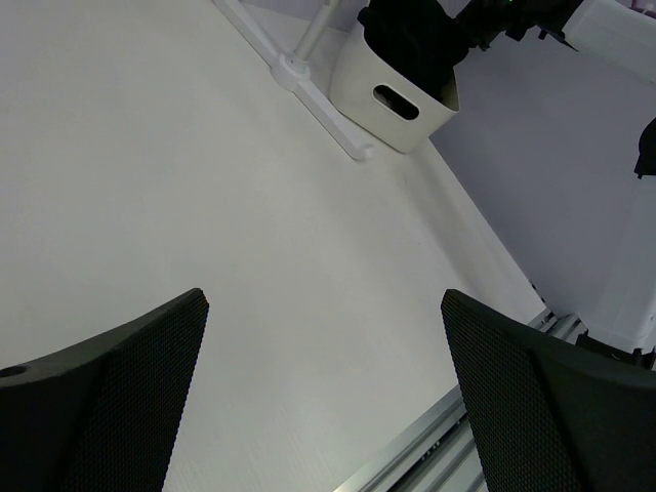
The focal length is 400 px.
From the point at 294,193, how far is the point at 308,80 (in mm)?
230

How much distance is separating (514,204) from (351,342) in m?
0.553

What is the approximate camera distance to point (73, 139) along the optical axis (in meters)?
0.373

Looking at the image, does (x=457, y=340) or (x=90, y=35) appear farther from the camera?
(x=90, y=35)

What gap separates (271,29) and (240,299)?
53.2cm

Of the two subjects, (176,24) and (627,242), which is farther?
(176,24)

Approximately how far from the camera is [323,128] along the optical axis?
61.7cm

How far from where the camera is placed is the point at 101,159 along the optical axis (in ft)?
1.240

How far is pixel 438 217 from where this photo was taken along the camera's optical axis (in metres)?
0.669

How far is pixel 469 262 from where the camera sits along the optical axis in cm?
64.9

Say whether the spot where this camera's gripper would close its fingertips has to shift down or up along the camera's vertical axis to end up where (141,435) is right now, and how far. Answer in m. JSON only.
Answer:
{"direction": "down", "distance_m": 0.027}

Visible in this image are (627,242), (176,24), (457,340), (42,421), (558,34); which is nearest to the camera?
(42,421)

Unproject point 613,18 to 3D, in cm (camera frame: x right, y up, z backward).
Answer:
(33.1, 26.9, -46.2)

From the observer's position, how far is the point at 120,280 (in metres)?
0.329

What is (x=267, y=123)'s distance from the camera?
0.548 m

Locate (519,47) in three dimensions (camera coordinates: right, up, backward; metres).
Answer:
(0.359, 0.383, -0.749)

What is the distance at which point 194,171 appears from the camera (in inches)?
17.01

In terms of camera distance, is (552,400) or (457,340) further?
(457,340)

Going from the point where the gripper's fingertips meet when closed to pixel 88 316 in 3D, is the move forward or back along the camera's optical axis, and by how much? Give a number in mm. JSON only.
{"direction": "forward", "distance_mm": 153}

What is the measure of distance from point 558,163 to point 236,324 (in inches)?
26.59

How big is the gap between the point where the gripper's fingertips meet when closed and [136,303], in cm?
23.8

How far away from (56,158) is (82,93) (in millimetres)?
93

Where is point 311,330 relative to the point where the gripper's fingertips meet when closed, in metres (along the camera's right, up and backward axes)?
(-0.017, -0.063, -0.260)

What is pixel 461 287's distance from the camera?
0.600 m

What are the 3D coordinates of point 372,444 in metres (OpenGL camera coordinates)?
(0.041, -0.186, -0.379)

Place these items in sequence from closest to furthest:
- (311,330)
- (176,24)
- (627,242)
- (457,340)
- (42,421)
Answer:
(42,421), (457,340), (311,330), (627,242), (176,24)

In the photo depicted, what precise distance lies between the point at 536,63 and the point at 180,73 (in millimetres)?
629
